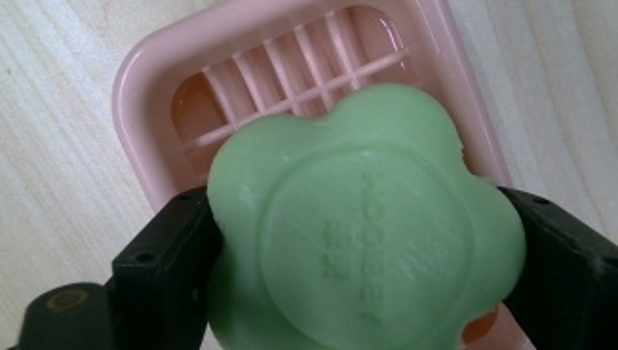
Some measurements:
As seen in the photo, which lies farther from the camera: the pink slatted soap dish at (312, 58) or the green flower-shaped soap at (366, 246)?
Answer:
The pink slatted soap dish.
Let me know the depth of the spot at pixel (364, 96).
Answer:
About 7.5cm.
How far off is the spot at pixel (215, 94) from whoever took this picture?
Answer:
About 12.0cm.
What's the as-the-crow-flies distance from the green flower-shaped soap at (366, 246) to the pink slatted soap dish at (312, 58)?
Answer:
About 6.3cm.
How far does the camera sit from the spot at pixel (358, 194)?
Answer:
About 6.8cm.
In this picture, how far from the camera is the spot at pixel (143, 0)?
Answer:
About 12.7cm.
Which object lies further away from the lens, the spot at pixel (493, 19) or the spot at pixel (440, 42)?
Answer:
The spot at pixel (493, 19).
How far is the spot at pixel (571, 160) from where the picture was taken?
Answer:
About 13.2cm.
